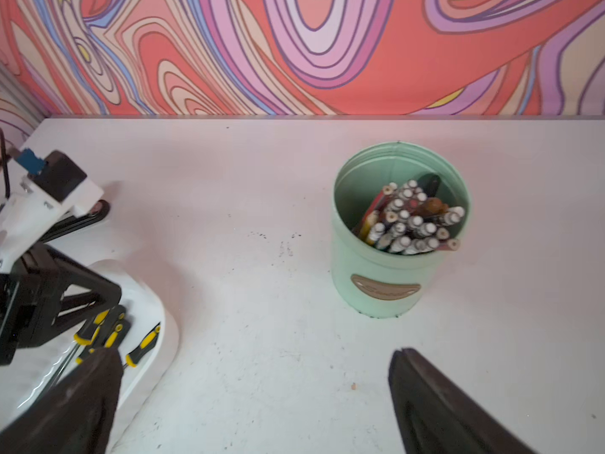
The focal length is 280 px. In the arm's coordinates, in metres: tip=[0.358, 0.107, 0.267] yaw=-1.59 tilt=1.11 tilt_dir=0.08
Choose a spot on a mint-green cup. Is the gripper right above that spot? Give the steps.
Mint-green cup: pixel (392, 266)
Where the gripper would land: (307, 410)
Gap right in the image ≈ 0.080 m
Gap up in the image ≈ 0.080 m
Image right, in the arm's axes = (cos(yaw), sin(yaw)) = (cos(-1.59), sin(-1.59)) = (-0.019, -1.000)
Image up, in the arm's axes = (-sin(yaw), cos(yaw)) = (1.000, -0.019)
Move = gap right * image right + gap up * image up = 0.080 * (-0.019, -1.000) + 0.080 * (1.000, -0.019) = (0.078, -0.082) m
Goal = tip + move = (0.358, 0.107) + (0.078, -0.082) = (0.436, 0.025) m
Distance to move = sqrt(0.078^2 + (-0.082)^2) = 0.113 m
Lined up (within 0.02 m)? 0.113 >= 0.02, so no
